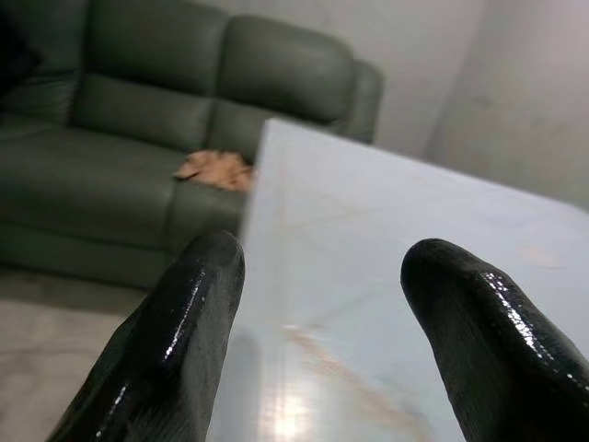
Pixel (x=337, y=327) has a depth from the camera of 259 mm.
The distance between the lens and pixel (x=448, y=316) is 81 mm.
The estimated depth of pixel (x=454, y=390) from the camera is 79 mm.
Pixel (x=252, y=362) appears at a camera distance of 212 mm.
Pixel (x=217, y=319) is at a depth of 76 mm.
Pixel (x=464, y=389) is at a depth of 74 mm.
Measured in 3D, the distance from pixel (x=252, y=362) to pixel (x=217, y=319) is 149 mm.
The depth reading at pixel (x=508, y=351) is 62 mm.
